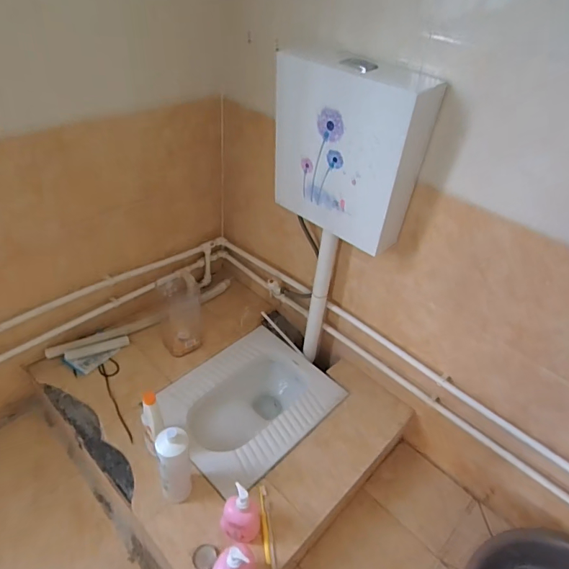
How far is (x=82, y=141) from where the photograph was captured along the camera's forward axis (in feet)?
3.778

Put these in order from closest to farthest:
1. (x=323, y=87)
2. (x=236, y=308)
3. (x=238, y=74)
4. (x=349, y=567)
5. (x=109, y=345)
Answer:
(x=323, y=87), (x=349, y=567), (x=238, y=74), (x=109, y=345), (x=236, y=308)

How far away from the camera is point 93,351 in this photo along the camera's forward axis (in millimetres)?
1419

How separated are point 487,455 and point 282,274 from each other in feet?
2.908

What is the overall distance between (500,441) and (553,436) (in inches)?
6.27

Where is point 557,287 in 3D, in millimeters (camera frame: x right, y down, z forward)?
(596, 7, 926)

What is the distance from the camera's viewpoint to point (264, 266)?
1629 mm

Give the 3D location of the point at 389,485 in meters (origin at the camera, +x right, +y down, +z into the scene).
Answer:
(0.347, 0.664, 1.403)

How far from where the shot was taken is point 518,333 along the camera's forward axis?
103.7cm

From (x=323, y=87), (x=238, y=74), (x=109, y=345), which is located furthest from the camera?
(x=109, y=345)

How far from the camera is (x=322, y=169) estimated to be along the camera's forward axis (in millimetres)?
1086

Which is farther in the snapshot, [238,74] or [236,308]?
[236,308]

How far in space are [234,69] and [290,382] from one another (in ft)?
3.456

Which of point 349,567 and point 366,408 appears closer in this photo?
point 349,567

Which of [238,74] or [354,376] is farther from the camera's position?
[354,376]

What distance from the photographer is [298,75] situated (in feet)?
3.303

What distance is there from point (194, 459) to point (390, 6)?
1244 mm

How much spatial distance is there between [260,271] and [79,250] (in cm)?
63.8

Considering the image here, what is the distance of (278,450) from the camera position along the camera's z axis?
1.240 meters

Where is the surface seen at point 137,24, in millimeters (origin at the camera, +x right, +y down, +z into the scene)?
(-385, -683, 1114)

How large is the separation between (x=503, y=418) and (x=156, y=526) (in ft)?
3.104

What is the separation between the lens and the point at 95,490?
4.126 feet

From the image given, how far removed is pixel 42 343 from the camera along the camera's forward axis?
135.5 cm
